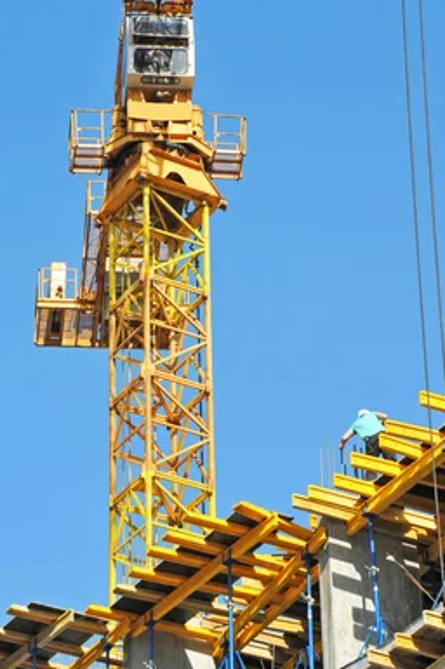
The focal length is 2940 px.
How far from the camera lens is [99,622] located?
205 ft

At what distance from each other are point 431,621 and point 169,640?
10666 mm

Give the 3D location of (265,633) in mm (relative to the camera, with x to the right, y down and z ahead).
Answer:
(912, 6405, 62903)

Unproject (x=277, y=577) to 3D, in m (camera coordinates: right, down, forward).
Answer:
(1.11, 4.95, 59.69)

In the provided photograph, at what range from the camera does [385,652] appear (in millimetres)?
53840

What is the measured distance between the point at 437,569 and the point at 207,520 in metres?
4.64

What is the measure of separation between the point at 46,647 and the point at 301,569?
722 cm

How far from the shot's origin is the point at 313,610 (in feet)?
201

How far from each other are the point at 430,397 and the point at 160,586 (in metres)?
9.15

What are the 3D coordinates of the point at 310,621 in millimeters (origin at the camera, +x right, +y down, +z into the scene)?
(1696, 5543, 56757)

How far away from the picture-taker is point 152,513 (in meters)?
78.9

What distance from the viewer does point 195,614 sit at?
61.6 meters

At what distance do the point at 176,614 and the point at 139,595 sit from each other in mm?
1143

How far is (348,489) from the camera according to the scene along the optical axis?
56.7 meters

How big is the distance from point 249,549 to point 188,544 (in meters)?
1.23

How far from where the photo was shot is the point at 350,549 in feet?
188

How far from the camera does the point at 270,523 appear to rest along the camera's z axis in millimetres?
58432

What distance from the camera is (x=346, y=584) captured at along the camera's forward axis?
56.9 m
